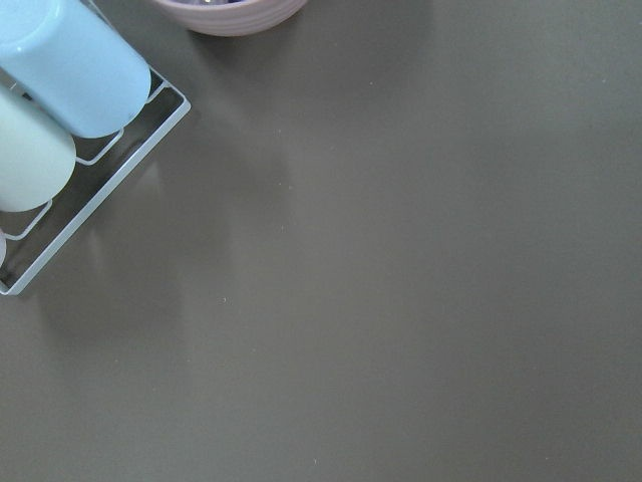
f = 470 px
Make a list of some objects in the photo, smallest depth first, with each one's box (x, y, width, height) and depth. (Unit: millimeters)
1. light blue cup: [0, 0, 150, 138], 270 mm
2. white metal cup rack: [0, 69, 191, 226], 402 mm

